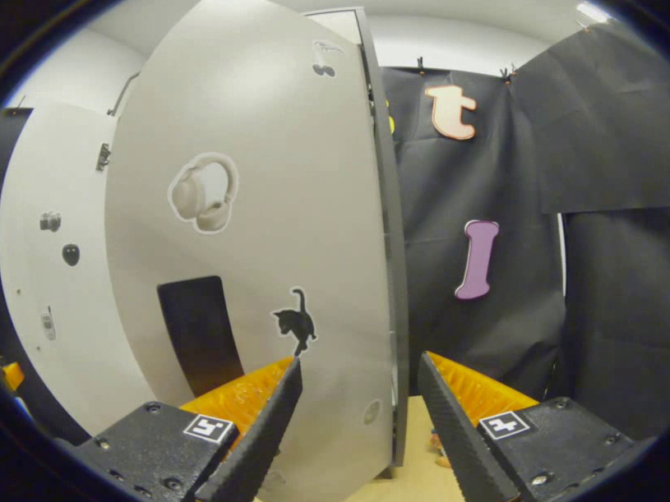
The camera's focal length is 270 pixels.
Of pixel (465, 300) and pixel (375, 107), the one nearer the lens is pixel (375, 107).
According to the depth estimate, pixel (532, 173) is 78.3cm from the camera.
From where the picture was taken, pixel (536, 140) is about 71.4cm away.
